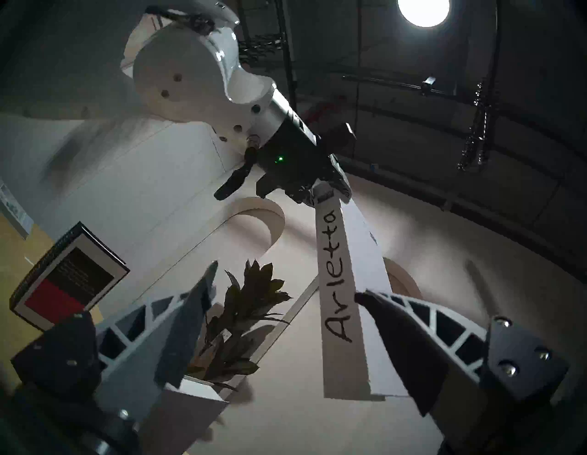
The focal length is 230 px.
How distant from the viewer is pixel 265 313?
1.558 meters

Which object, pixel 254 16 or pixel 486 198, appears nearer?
pixel 254 16

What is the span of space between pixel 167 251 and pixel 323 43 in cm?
289.2

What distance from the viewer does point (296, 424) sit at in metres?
1.263

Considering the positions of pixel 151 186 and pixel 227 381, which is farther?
pixel 151 186

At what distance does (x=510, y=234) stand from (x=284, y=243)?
2078 millimetres

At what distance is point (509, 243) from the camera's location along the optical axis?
5.348 feet

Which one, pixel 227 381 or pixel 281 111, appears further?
pixel 227 381

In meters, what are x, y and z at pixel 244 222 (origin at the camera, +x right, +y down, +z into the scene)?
(-0.510, -0.068, 2.461)

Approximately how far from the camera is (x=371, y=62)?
2.219 m

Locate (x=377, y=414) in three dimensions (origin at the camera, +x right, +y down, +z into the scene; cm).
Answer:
(48.8, 104.9, 109.4)

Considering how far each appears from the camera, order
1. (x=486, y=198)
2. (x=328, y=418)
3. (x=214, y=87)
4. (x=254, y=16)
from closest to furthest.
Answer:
1. (x=214, y=87)
2. (x=328, y=418)
3. (x=254, y=16)
4. (x=486, y=198)

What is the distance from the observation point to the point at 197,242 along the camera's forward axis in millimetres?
2322

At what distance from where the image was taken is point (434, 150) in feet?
9.143

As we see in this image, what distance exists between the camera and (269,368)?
1.517 meters

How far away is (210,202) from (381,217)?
5.821ft

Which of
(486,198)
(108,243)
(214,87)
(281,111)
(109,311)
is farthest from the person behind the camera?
(486,198)

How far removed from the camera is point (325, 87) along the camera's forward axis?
9.796ft

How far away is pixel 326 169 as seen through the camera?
272 mm

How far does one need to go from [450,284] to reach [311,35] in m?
3.001

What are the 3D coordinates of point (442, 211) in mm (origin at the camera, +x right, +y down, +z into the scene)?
(1423, -162, 1963)

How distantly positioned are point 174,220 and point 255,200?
898mm

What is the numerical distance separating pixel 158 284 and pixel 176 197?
0.929 meters
